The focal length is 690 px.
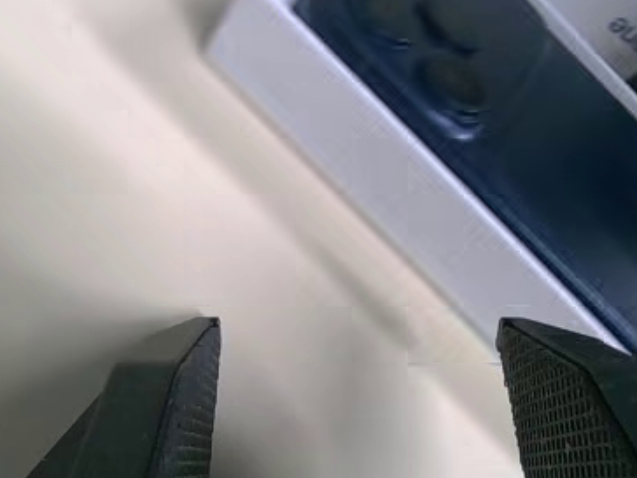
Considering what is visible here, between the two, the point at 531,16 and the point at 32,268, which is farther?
the point at 531,16

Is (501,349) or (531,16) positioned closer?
(501,349)

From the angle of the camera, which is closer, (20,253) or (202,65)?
(20,253)

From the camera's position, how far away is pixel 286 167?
0.130 metres

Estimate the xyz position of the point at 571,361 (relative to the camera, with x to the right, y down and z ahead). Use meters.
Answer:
(0.029, 0.014, 0.078)

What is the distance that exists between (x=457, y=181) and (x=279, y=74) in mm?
36

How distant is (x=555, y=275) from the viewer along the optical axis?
12.4 cm

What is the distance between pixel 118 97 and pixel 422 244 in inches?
2.32

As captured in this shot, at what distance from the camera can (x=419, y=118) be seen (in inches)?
4.72

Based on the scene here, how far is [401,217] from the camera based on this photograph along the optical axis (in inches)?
4.91

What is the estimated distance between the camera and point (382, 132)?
118 millimetres

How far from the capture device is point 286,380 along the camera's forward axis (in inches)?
4.20

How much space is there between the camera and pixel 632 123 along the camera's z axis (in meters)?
0.175

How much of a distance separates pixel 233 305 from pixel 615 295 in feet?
0.234

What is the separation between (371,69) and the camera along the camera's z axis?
119mm

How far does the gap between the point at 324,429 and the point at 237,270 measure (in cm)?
2.9

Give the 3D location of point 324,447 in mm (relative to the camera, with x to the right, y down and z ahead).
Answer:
(1, 32, 104)

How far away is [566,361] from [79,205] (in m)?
0.071

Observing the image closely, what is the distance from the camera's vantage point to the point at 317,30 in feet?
0.383

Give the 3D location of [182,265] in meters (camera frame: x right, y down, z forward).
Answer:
(-0.021, 0.004, 0.108)
